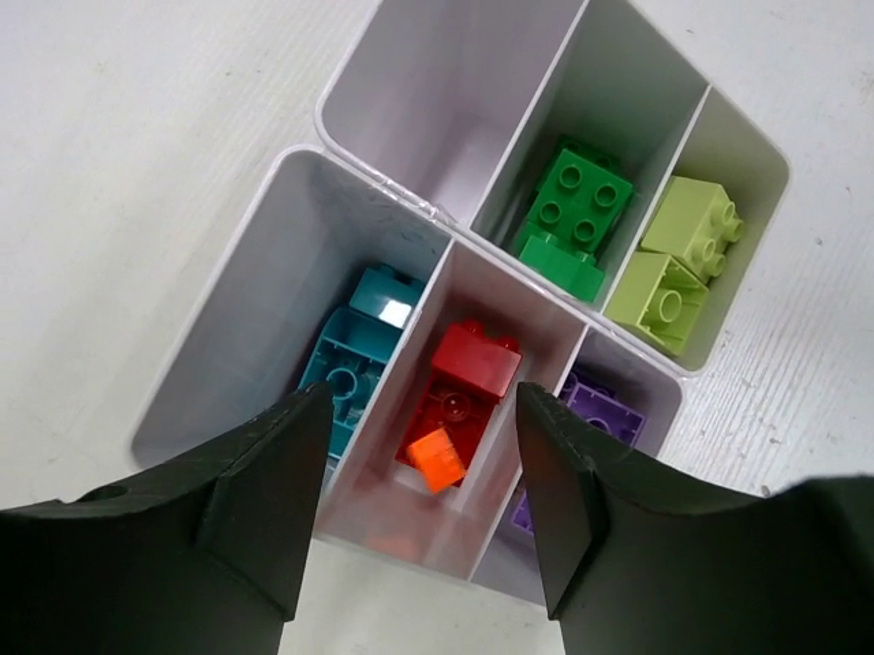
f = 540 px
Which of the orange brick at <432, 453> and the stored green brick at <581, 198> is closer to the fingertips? the orange brick
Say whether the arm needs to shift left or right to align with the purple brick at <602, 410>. right
